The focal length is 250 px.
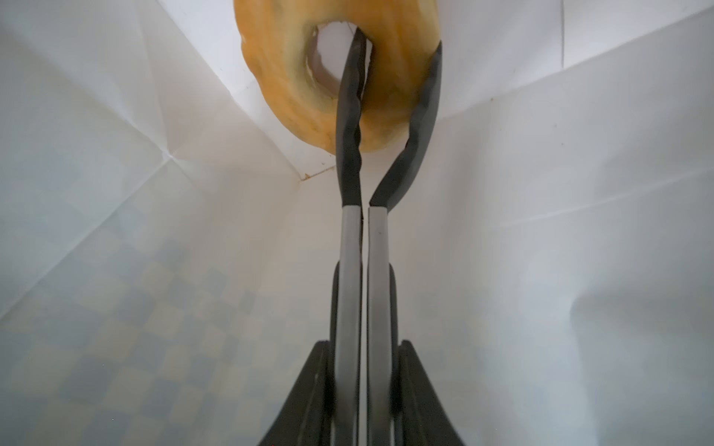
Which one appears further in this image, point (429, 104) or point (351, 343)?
point (429, 104)

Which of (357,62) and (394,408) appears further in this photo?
(357,62)

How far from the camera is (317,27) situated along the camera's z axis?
11.7cm

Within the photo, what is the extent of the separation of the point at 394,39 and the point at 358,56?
17 millimetres

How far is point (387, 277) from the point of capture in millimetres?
82

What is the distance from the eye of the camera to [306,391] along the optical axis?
61 millimetres

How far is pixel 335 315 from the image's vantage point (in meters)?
0.08

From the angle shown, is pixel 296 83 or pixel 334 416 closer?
pixel 334 416

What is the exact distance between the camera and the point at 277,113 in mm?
152

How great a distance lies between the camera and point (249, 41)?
12.6cm

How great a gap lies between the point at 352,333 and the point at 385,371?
0.043ft

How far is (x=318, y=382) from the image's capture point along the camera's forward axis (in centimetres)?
6.5

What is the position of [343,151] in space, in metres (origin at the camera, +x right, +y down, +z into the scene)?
(-0.008, -0.026, 0.107)

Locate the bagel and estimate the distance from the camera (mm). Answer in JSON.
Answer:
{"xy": [278, 58], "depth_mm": 127}

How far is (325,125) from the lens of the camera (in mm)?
150

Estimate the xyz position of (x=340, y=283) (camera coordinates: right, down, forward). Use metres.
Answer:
(-0.007, 0.020, 0.081)

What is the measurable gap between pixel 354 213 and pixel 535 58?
0.15 meters

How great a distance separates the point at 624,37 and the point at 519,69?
46mm
